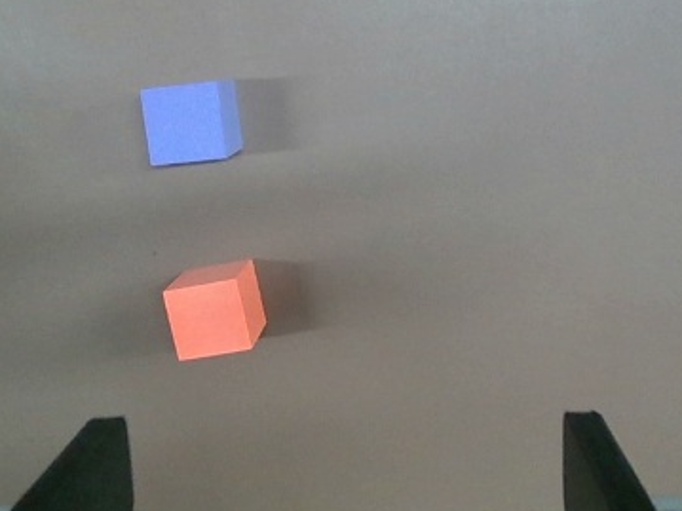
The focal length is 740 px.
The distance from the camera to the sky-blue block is fifty-seven centimetres.
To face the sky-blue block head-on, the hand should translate fourteen centimetres to the left and four centimetres up.
